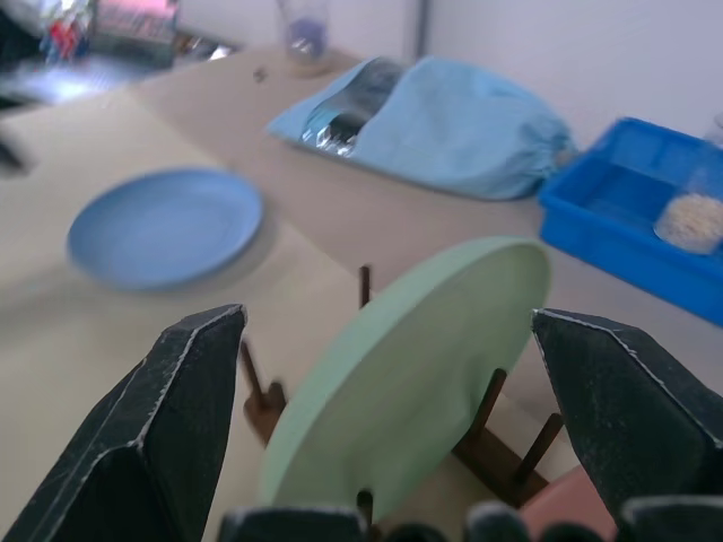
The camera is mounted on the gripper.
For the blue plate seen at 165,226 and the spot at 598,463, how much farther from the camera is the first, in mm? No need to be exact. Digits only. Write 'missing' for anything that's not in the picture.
389
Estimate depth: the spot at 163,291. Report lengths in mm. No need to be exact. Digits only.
405
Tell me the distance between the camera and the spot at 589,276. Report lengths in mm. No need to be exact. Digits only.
419
